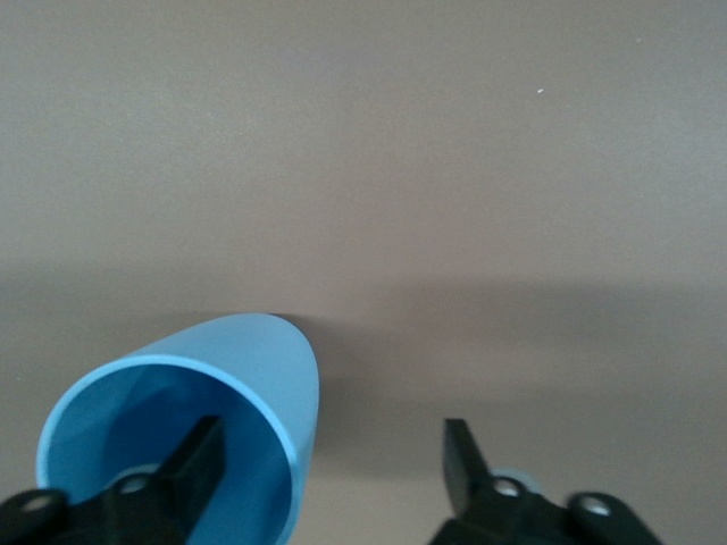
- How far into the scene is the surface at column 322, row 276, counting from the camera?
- about 22.4 centimetres
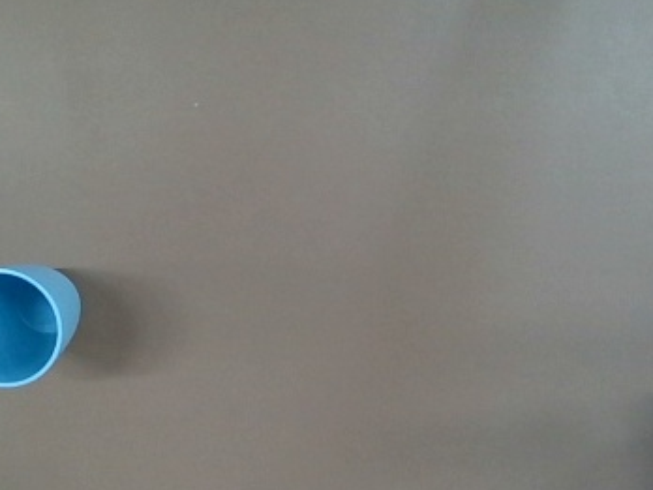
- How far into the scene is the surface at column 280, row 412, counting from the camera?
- about 57.6 centimetres
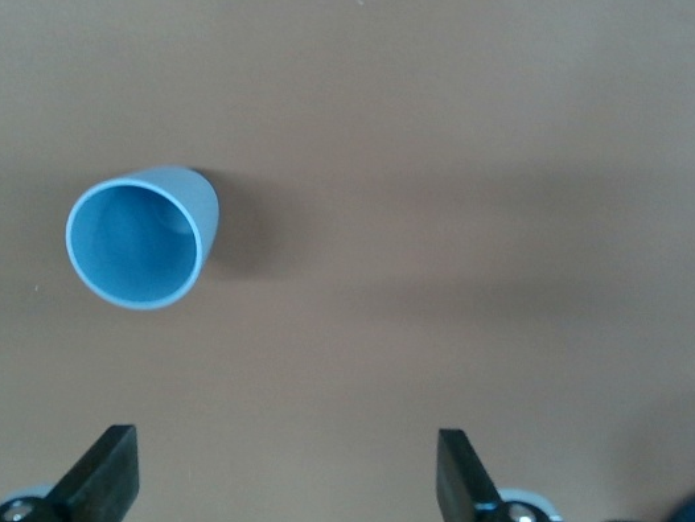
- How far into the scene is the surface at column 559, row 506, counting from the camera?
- about 50.2 centimetres
